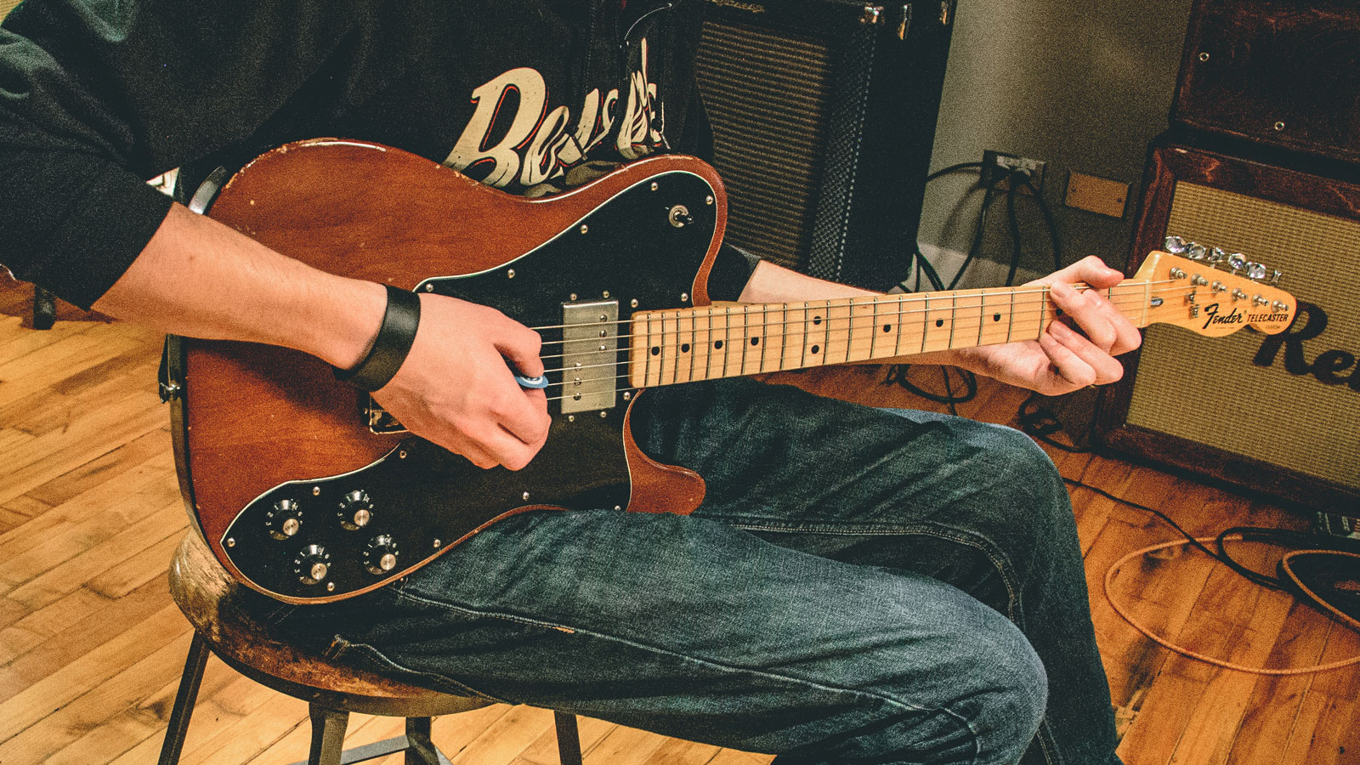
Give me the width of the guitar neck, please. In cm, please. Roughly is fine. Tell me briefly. The guitar neck has a width of 5 cm.
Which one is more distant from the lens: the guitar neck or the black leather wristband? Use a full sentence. Of the guitar neck and the black leather wristband, the one with the larger depth is the guitar neck.
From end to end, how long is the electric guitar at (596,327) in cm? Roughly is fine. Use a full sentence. The span of the electric guitar at (596,327) along its longest direction is 86 cm.
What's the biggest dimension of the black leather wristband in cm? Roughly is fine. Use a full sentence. In real life, the black leather wristband is about 8 cm long.
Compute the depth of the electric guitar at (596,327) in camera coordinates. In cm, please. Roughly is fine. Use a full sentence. The electric guitar at (596,327) lies at roughly 128 cm from the camera.
